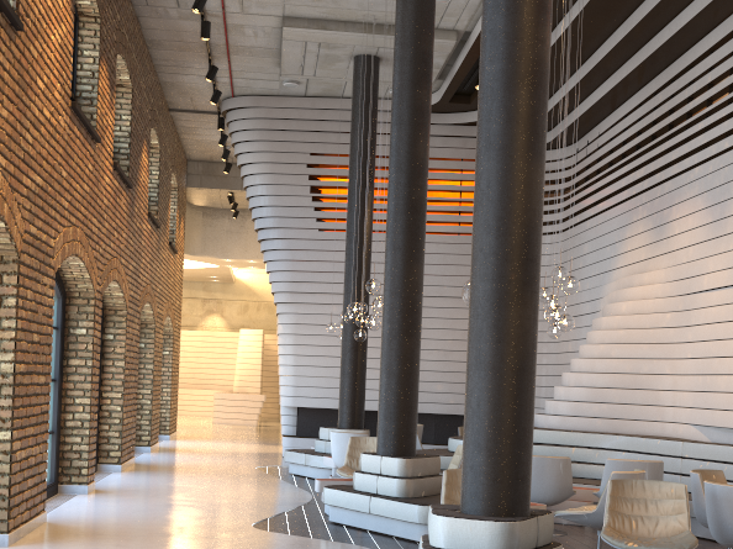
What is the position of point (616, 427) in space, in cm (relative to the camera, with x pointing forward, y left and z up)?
(1265, -294, -180)

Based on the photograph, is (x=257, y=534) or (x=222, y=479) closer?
(x=257, y=534)

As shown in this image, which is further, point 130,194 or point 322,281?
point 322,281

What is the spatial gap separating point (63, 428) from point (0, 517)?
3.84 meters

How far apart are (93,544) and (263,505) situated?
3325 mm

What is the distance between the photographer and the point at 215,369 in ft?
120

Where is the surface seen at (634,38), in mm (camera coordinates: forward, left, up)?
(13218, -3183, 2771)

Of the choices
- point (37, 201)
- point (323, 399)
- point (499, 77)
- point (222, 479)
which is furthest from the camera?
point (323, 399)

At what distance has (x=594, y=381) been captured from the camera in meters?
13.1

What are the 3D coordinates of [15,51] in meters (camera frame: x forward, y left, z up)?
(8.17, 2.55, 1.61)

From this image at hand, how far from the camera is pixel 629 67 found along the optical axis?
13.9 metres

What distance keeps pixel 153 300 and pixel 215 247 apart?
1294 cm

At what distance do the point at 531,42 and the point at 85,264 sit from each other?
6.90m

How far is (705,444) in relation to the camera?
11004 mm

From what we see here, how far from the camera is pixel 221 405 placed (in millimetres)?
31015

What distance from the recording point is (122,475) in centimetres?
1430

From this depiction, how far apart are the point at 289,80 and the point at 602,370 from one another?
753 cm

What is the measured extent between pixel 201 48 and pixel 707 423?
9.23m

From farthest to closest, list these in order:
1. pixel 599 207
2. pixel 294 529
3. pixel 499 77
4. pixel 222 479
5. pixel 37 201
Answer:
pixel 599 207
pixel 222 479
pixel 294 529
pixel 37 201
pixel 499 77

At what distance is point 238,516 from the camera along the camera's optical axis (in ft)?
34.8

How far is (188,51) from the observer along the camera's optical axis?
16525 millimetres

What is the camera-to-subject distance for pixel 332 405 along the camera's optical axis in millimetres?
18636
